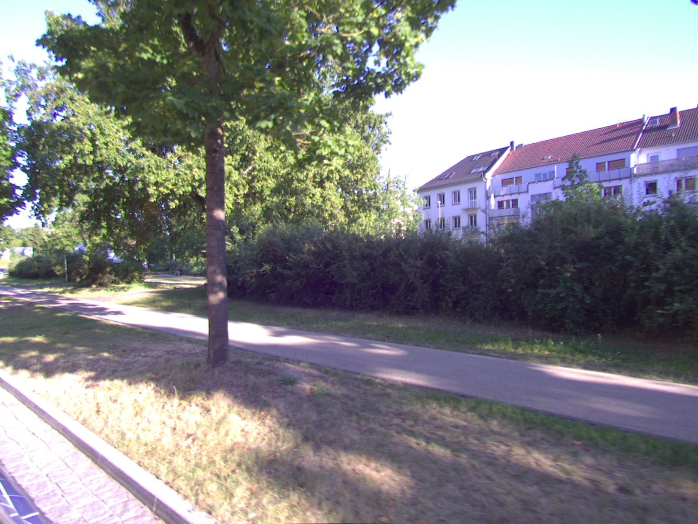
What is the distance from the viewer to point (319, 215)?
1647 centimetres

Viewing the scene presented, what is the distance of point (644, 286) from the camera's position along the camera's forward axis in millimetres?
6681

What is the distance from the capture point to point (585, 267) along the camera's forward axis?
679cm

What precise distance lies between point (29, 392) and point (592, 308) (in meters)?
9.35

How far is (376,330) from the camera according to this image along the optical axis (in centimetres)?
1016

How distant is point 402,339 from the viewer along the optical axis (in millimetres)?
9558

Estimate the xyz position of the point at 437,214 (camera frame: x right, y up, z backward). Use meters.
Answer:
(12.47, 6.55, -61.68)

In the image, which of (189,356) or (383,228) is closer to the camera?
(189,356)

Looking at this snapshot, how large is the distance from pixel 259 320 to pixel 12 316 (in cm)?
1556

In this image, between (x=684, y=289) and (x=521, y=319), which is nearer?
(x=684, y=289)

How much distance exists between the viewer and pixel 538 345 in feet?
24.1

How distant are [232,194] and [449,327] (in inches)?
337

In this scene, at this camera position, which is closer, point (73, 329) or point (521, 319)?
point (521, 319)

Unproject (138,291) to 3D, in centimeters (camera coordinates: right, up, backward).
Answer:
(-1179, -162, -2418)

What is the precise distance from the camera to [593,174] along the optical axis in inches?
1835

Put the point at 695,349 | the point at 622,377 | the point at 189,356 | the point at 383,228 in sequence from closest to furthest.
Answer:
1. the point at 695,349
2. the point at 622,377
3. the point at 189,356
4. the point at 383,228

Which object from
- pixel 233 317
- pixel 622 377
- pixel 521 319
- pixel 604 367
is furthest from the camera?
pixel 233 317

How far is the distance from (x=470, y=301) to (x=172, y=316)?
39.7 feet

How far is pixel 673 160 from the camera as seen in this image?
4169 cm

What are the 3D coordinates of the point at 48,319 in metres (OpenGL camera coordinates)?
(-13.08, -2.44, -18.69)

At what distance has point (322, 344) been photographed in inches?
395

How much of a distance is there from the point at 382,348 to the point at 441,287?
6.20ft

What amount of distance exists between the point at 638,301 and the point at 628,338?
60 cm
